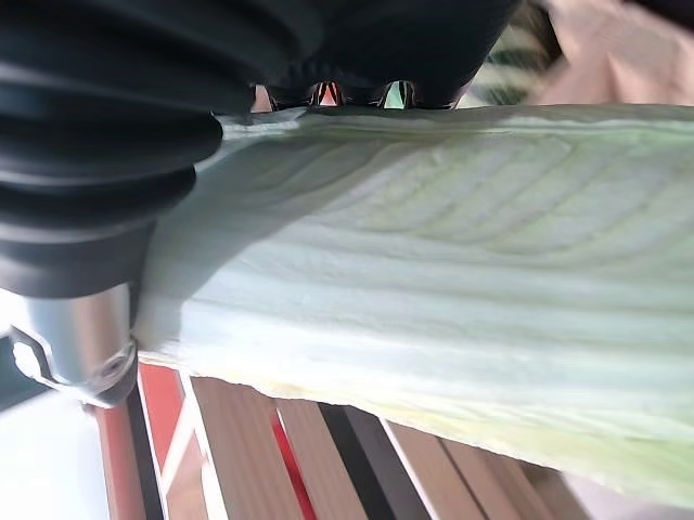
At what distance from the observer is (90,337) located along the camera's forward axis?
0.076 meters

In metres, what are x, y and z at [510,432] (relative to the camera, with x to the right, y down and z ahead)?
(0.042, 0.036, 0.080)

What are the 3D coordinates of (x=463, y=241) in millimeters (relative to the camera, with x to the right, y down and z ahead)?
(30, -8, 77)

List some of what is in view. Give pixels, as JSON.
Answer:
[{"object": "cabbage", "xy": [434, 314]}]

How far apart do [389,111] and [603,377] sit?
0.077 meters

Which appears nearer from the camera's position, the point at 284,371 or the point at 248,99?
the point at 248,99

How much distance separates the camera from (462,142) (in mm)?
83

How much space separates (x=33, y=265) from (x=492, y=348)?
0.092 meters

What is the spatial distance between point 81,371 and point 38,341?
1.1 cm

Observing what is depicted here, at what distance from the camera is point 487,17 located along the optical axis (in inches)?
2.43

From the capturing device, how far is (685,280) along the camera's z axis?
6.7cm

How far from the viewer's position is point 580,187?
0.244ft

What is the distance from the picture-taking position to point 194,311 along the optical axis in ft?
0.278

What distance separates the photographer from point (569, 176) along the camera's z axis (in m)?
0.075

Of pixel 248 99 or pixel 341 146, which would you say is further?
pixel 341 146

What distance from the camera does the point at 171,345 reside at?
9.0 centimetres

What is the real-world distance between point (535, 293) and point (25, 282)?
102 millimetres
